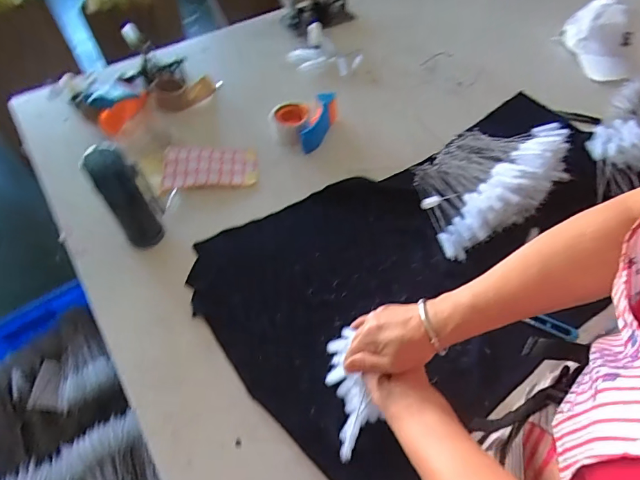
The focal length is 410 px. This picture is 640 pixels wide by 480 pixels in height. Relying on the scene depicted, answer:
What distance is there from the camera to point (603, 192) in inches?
32.66

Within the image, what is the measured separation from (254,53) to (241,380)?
1.039m

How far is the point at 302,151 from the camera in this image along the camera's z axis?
922mm

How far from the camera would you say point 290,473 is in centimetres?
54.7

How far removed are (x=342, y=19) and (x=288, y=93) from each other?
1.006 feet

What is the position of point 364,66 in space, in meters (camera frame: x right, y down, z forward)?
(0.120, -0.465, 1.098)

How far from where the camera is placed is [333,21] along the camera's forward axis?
4.336 feet

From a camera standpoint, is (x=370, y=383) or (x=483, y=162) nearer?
(x=370, y=383)

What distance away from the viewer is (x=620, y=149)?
86.5cm

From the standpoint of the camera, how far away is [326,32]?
1.200m

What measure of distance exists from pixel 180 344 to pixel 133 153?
0.575 m

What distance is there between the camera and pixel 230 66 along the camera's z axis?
1245 mm

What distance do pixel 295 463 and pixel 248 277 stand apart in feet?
1.007

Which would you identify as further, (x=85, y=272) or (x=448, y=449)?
(x=85, y=272)

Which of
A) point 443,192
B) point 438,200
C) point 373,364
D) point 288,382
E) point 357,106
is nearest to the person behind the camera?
point 373,364

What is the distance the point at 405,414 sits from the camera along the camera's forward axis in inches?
15.62

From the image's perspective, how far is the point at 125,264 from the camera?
759 millimetres

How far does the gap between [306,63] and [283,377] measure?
0.840 metres

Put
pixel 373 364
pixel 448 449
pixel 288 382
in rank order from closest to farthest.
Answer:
pixel 448 449, pixel 373 364, pixel 288 382

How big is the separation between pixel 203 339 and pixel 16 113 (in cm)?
96.8

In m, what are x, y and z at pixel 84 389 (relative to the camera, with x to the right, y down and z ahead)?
(-0.488, 0.310, 0.851)

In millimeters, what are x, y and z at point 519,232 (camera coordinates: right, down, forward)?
(368, -13, 757)
